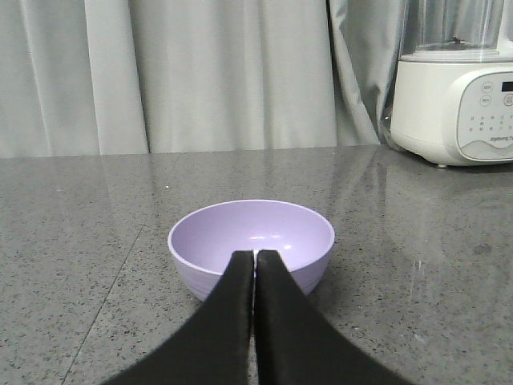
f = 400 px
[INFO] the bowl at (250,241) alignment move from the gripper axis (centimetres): 0.3 left / 12.0 down
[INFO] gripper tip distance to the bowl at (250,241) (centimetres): 26.1
